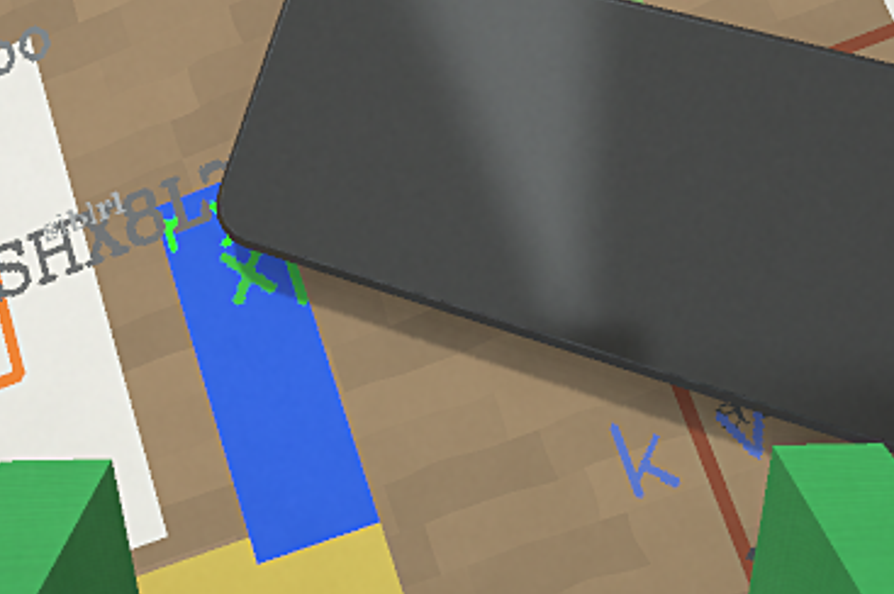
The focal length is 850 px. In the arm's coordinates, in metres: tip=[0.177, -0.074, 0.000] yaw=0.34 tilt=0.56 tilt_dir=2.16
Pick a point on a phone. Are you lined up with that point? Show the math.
Phone: pixel (629, 183)
Where the gripper would land: (497, 460)
Gap right in the picture ≈ 0.027 m
Gap up in the picture ≈ 0.051 m
Picture right, in the arm's axes = (cos(yaw), sin(yaw)) = (cos(0.34), sin(0.34)) = (0.943, 0.333)
Picture up, in the arm's axes = (-sin(yaw), cos(yaw)) = (-0.333, 0.943)
Move = gap right · picture right + gap up · picture up = 0.027 · (0.943, 0.333) + 0.051 · (-0.333, 0.943) = (0.008, 0.057) m
New position = tip + move = (0.177, -0.074) + (0.008, 0.057) = (0.185, -0.017) m
Distance to move = √(0.008² + 0.057²) = 0.058 m
Lined up (within 0.02 m)? 0.058 ≥ 0.02, so no
